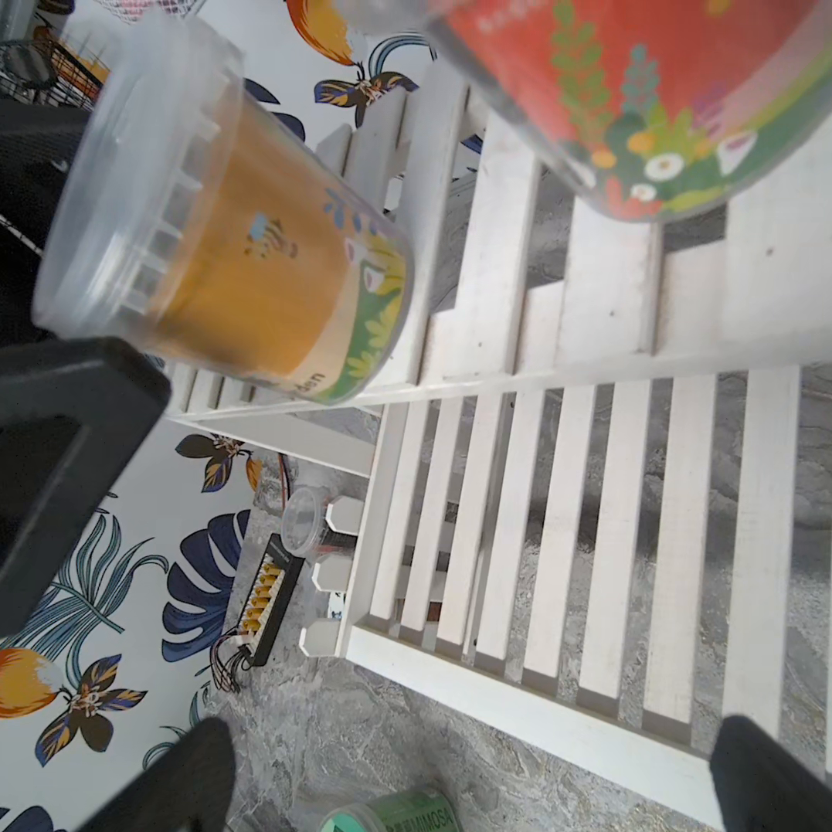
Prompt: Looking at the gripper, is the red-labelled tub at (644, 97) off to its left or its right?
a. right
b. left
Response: a

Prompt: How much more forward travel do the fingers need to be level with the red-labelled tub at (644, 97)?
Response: 17 mm

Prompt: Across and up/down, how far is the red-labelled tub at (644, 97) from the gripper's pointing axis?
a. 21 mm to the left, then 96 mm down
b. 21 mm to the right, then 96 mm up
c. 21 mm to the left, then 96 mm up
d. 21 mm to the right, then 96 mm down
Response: b

